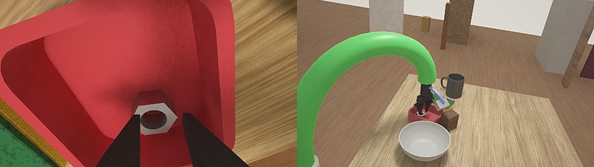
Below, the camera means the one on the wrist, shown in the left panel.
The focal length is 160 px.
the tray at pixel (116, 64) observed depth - 115mm
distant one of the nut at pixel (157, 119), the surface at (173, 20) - the nut at pixel (157, 119)
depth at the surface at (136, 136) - 84mm
